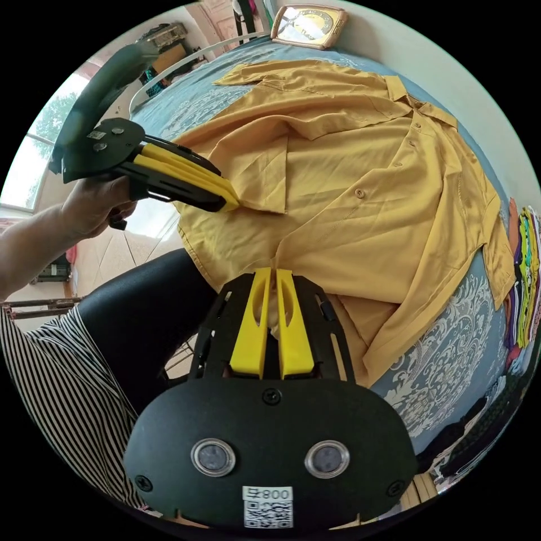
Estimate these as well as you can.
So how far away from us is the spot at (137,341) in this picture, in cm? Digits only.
17.5
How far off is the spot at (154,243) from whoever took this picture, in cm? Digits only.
92.3
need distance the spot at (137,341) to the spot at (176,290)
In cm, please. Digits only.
10.6
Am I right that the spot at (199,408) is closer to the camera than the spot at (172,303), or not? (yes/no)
yes
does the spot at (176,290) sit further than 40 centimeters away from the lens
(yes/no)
no
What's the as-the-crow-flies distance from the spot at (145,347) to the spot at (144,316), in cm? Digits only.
5.0
